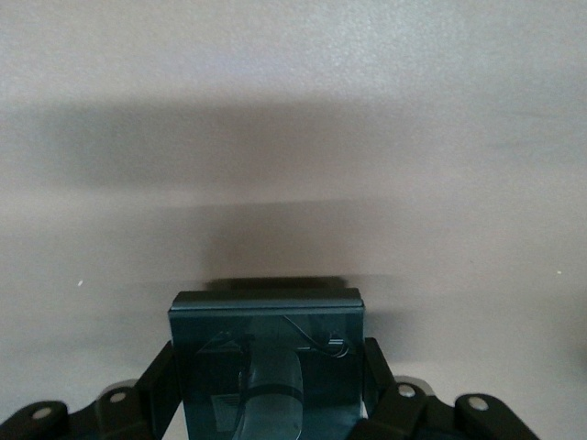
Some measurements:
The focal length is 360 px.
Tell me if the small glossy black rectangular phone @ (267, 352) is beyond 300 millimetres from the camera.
no

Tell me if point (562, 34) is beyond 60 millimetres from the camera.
yes

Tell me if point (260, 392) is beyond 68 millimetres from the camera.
yes

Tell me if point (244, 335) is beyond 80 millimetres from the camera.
yes

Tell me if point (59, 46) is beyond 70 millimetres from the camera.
yes

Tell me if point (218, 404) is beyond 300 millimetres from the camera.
no

